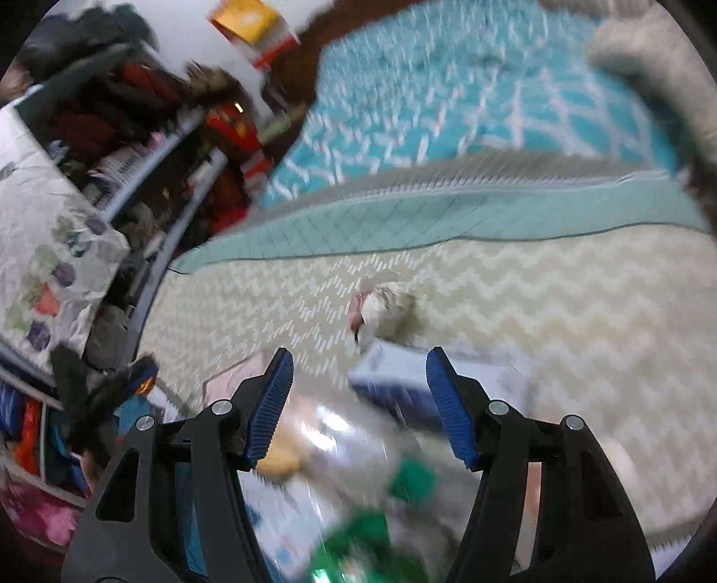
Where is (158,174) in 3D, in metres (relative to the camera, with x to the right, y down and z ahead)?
(-1.232, -0.707, 1.283)

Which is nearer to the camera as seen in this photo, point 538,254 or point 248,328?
point 538,254

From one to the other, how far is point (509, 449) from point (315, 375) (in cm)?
24.7

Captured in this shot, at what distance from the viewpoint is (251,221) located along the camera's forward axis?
0.587 metres

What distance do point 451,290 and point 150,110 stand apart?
1863 millimetres

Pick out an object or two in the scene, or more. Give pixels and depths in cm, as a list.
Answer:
- crumpled white wad (385, 309): 23.5 cm
- blue-and-white box (403, 376): 18.2 cm

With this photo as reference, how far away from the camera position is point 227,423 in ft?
0.227

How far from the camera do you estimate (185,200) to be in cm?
132.0

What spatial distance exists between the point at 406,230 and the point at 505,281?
0.141 metres

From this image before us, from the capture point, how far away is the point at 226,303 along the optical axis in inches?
17.90

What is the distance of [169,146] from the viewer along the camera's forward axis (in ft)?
4.063

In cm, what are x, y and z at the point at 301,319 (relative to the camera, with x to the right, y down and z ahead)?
(-6.9, 3.8, 34.0)

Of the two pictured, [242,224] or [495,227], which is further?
[242,224]

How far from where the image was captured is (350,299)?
32.0cm

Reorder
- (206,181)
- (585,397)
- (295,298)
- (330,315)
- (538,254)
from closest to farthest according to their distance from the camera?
(585,397), (538,254), (330,315), (295,298), (206,181)

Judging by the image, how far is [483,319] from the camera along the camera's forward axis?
0.743 feet

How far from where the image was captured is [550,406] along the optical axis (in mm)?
156

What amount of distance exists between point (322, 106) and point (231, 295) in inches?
30.91
